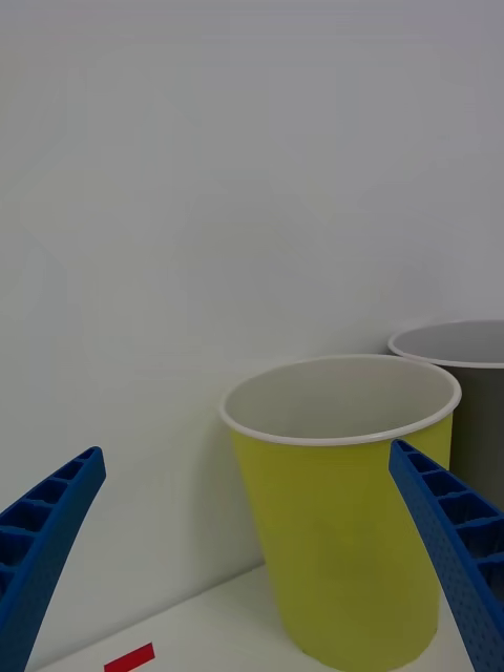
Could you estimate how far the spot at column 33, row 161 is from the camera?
333mm
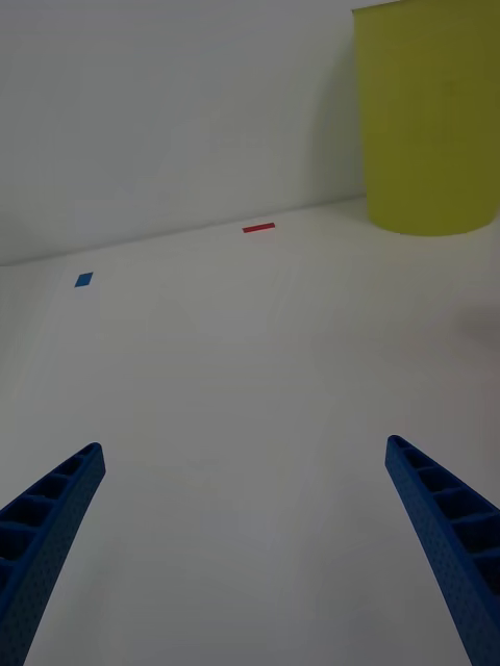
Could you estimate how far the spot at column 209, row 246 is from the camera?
560mm
